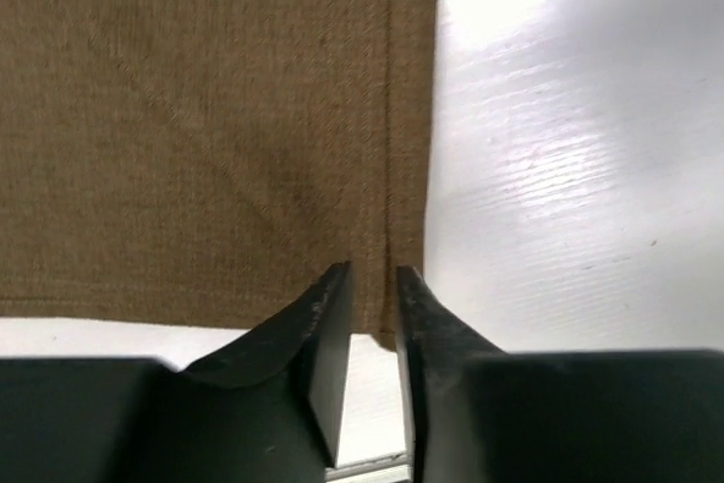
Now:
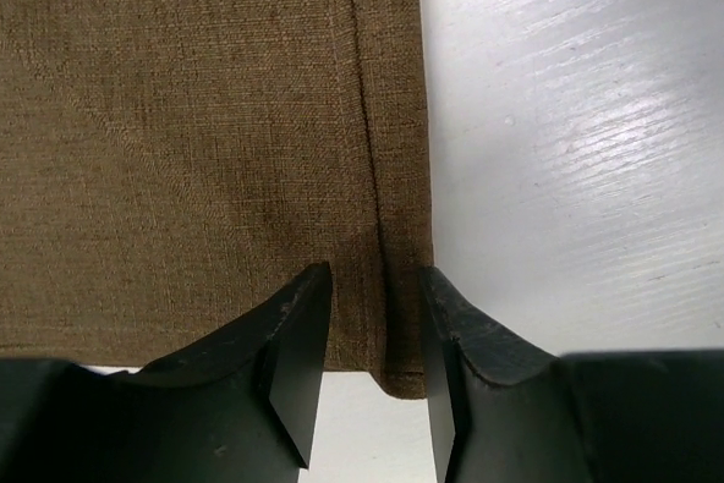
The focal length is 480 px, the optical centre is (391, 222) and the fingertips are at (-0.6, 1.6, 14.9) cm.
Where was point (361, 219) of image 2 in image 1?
[373, 205]
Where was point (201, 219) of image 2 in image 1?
[239, 196]
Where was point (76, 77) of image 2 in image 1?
[153, 70]
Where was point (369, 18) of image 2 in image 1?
[400, 55]
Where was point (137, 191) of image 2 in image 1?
[182, 168]
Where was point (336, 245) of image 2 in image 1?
[350, 224]
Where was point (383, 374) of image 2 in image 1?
[379, 333]
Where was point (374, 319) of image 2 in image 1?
[376, 285]
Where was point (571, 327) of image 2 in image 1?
[522, 303]
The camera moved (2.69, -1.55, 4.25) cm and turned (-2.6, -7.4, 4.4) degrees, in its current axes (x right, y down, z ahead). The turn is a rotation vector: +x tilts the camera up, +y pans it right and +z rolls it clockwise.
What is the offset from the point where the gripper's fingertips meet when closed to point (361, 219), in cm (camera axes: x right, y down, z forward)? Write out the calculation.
In image 1: (373, 205)
Lens distortion: small
With the camera's turn undone = (373, 205) rotated by (2.6, 7.4, -4.4) degrees = (433, 182)
Disparity in x = 433 - 361 = 72 px
Pixels from centre = 433 - 391 = 42 px
Depth = (focal length · move right - pixels from centre · move ahead) / disparity = (480 · 2.69 - 42 · 4.25) / 72 = (1291.2 - 178.5) / 72 = 1112.7 / 72 = 15.5 cm
Right of the camera = (x - centre x) · depth / focal length = (361 - 391) · 15.5 / 480 = -1.0 cm
Down from the camera = (y - centre y) · depth / focal length = (219 - 222) · 15.5 / 480 = -0.1 cm
Offset = (right, down, depth) - fingertips = (-1.0, -0.1, 15.5) - (-0.6, 1.6, 14.9) = (-0.4, -1.7, 0.6) cm
If I closed now, would that point be between the fingertips? no
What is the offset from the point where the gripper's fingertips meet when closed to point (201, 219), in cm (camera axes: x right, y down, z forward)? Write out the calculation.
In image 1: (239, 196)
Lens distortion: small
With the camera's turn undone = (239, 196) rotated by (2.6, 7.4, -4.4) degrees = (302, 184)
Disparity in x = 302 - 201 = 101 px
Pixels from centre = 302 - 391 = -89 px
Depth = (focal length · move right - pixels from centre · move ahead) / disparity = (480 · 2.69 - (-89) · 4.25) / 101 = (1291.2 - (-378.25)) / 101 = 1669.45 / 101 = 16.5 cm
Right of the camera = (x - centre x) · depth / focal length = (201 - 391) · 16.5 / 480 = -6.5 cm
Down from the camera = (y - centre y) · depth / focal length = (219 - 222) · 16.5 / 480 = -0.1 cm
Offset = (right, down, depth) - fingertips = (-6.5, -0.1, 16.5) - (-0.6, 1.6, 14.9) = (-5.9, -1.7, 1.6) cm
If I closed now, would that point be between the fingertips? no
